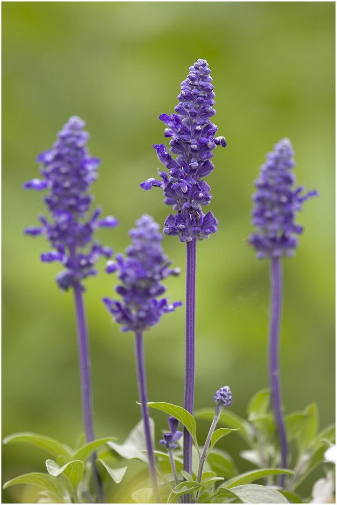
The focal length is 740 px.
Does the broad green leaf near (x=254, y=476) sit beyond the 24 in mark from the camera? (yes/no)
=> no
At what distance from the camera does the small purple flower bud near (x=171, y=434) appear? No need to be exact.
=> 31 cm
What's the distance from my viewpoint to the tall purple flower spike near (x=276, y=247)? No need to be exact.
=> 40 cm
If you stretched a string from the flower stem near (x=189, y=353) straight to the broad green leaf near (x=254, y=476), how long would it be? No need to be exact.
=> 8 cm
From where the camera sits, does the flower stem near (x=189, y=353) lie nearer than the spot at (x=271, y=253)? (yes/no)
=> yes
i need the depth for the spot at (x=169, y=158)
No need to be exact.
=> 30 cm
